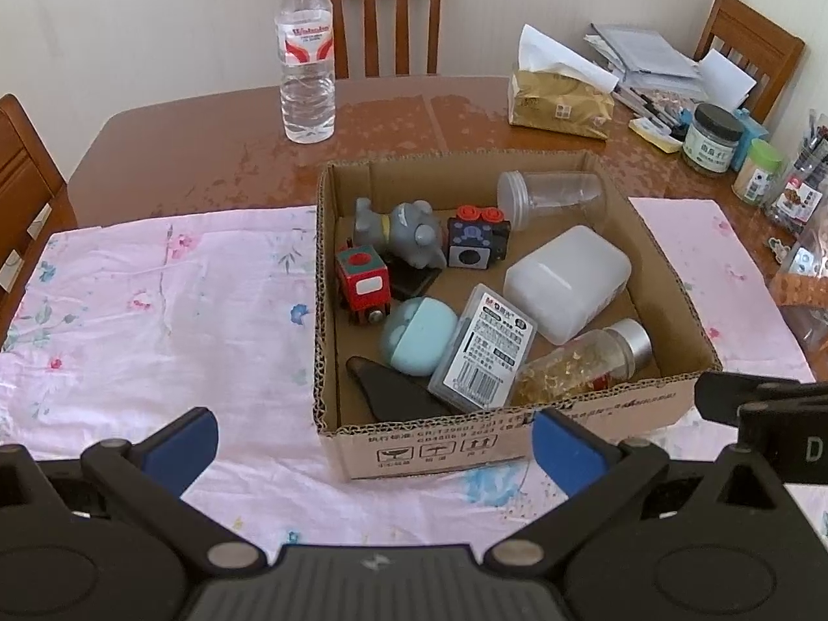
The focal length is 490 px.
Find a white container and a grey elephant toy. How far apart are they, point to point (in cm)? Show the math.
White container: at (574, 276), depth ≈ 31.8 cm
Grey elephant toy: at (411, 235), depth ≈ 35.3 cm
Offset across the image ≈ 11.6 cm
Depth offset = 35.3 - 31.8 = 3.5 cm
Straight-line distance = √(offset across the image² + depth offset²) = √(11.6² + 3.5²) = 12.1 cm
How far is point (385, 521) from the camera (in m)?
0.275
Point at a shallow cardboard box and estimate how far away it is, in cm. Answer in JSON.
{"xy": [364, 449], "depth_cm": 25.1}
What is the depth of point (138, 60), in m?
1.133
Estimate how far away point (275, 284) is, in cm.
40.1
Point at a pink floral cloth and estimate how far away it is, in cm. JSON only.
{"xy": [140, 322], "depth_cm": 37.3}
